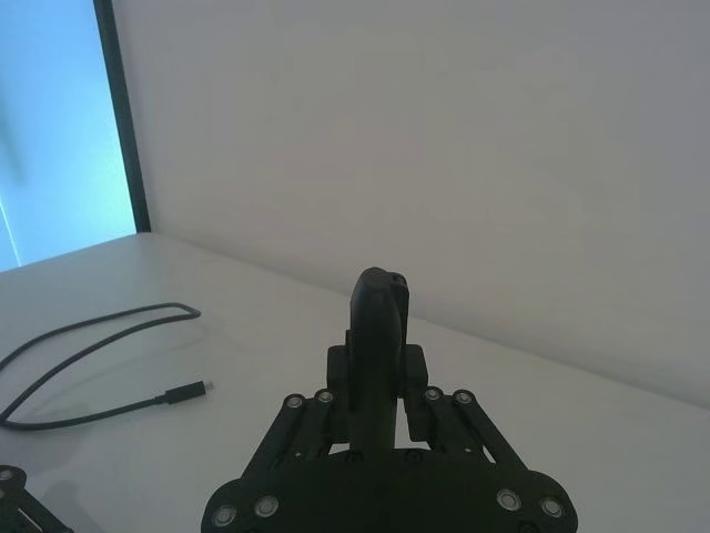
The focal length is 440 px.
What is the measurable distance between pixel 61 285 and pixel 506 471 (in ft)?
1.774

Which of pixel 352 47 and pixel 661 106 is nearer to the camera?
pixel 661 106

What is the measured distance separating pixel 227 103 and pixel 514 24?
1.161ft

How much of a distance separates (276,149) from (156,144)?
0.873 ft

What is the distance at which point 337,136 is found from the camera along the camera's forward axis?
0.461m

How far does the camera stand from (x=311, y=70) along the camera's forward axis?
45.4cm

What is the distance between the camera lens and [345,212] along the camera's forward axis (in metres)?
0.489

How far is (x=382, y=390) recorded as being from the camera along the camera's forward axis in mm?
149

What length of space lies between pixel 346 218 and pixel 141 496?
330mm

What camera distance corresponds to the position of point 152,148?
685 mm

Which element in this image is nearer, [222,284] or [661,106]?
[661,106]

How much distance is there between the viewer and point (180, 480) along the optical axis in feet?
0.804

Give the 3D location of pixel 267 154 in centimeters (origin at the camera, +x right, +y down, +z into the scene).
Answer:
(-10.3, -13.6, 53.2)

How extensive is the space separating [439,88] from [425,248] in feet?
0.495

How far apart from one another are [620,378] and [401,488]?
13.53 inches

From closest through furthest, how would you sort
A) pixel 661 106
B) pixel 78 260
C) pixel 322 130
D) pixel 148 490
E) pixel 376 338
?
pixel 376 338 → pixel 148 490 → pixel 661 106 → pixel 322 130 → pixel 78 260

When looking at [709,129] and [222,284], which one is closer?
[709,129]

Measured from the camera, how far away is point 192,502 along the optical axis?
23.3cm

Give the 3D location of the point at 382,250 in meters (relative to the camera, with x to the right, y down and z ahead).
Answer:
(0.032, -0.018, 0.477)

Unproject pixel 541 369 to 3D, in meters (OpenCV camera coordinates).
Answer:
(0.157, 0.085, 0.360)

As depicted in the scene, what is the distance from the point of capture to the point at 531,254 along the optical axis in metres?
0.379

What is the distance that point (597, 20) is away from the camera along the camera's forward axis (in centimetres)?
29.7

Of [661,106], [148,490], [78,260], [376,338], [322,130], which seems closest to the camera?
[376,338]
